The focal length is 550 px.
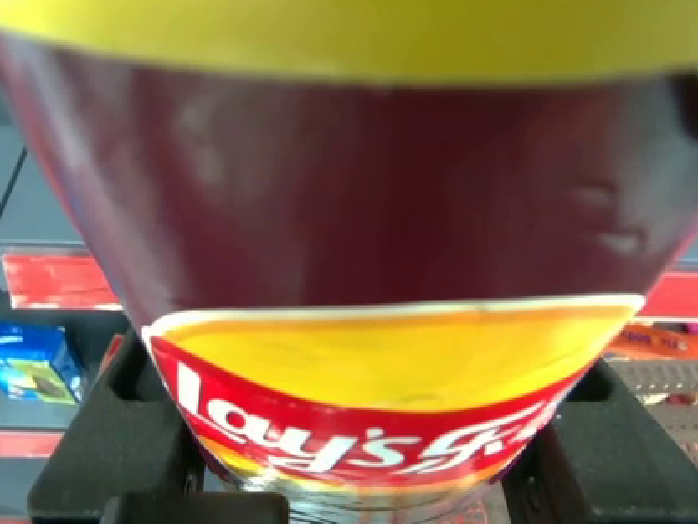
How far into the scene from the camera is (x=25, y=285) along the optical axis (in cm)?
34.0

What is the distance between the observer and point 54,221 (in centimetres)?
35.9

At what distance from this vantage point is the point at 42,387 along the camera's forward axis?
0.620 metres

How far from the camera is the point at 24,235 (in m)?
0.351

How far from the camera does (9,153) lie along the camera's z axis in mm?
389
